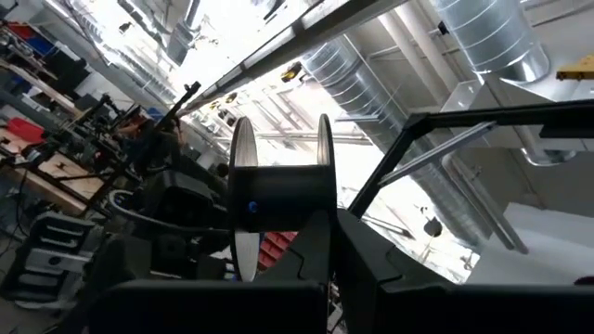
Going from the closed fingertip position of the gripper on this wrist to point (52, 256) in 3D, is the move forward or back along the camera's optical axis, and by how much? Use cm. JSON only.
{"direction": "forward", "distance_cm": 9.9}

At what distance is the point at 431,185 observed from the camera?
10.745 ft

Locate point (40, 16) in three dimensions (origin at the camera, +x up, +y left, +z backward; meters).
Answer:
(2.353, 3.966, -4.570)

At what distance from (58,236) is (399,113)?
10.113 feet

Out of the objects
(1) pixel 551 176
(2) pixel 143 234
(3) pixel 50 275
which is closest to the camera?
(3) pixel 50 275

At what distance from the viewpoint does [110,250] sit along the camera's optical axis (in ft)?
0.697

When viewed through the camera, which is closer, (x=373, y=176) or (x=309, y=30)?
(x=373, y=176)

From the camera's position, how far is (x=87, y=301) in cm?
20.9

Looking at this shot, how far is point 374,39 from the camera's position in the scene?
8.532 ft

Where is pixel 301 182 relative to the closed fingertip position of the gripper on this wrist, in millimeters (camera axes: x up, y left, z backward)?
(14, 9, 0)

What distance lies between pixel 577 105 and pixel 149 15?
5.566 meters

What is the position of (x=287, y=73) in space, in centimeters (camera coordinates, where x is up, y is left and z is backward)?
(122.3, 14.8, -383.6)

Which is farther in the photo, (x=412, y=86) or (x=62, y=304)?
(x=412, y=86)

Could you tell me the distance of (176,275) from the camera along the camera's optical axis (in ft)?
0.848

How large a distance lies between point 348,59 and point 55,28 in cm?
486.5

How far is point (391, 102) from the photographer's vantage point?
9.657 feet

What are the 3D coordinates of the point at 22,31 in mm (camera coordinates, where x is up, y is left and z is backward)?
(2022, 4032, -4353)

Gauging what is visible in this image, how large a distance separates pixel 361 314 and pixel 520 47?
1847mm

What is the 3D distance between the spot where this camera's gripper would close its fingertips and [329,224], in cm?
2.1

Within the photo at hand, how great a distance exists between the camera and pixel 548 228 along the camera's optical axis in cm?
289.4

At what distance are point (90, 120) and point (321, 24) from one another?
2.555 m

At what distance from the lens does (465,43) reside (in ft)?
4.995

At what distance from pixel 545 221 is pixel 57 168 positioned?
4.213 metres

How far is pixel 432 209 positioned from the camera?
3.607 meters

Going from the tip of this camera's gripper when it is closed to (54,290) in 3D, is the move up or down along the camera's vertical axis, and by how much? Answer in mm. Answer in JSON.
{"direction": "down", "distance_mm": 68}

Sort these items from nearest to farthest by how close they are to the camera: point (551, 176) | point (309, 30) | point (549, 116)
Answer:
point (549, 116) < point (309, 30) < point (551, 176)

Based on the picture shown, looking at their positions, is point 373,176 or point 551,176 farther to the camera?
point 551,176
